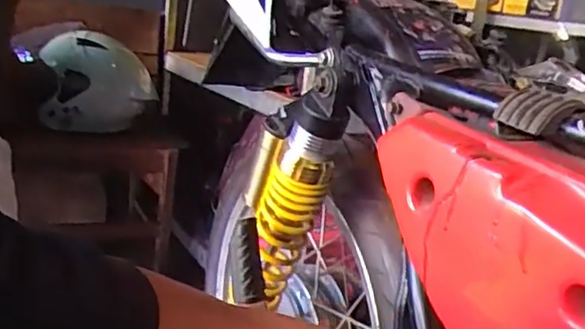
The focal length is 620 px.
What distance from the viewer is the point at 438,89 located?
49.9 cm

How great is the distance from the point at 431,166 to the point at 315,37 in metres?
0.24

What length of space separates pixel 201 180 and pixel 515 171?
1617 mm

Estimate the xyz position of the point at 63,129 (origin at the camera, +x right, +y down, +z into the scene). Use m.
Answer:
(-0.562, -0.087, 1.534)

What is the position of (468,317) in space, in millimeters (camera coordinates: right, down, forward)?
(124, 107, 438)

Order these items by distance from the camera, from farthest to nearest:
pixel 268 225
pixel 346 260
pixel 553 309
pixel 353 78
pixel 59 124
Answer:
pixel 59 124
pixel 346 260
pixel 268 225
pixel 353 78
pixel 553 309

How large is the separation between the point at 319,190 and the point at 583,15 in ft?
2.44

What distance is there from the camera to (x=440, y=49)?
60.4 centimetres

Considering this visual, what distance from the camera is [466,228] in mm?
420

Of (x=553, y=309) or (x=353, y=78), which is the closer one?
(x=553, y=309)

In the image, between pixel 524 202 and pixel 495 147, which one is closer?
pixel 524 202

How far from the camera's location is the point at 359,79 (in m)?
0.59

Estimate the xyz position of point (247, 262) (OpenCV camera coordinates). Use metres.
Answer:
(-0.044, 0.097, 0.615)

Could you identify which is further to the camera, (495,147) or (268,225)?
(268,225)

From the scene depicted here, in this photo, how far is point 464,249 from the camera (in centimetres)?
42.6

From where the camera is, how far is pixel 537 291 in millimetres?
382

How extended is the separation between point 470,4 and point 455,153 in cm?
100.4

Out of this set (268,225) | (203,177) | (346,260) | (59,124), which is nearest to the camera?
(268,225)

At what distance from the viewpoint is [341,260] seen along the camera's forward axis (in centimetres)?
82.9

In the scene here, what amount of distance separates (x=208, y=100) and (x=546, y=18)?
42.46 inches

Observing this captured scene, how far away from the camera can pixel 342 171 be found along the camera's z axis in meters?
0.73

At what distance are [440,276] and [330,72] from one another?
0.730 feet

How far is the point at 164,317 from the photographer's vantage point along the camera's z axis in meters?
0.32
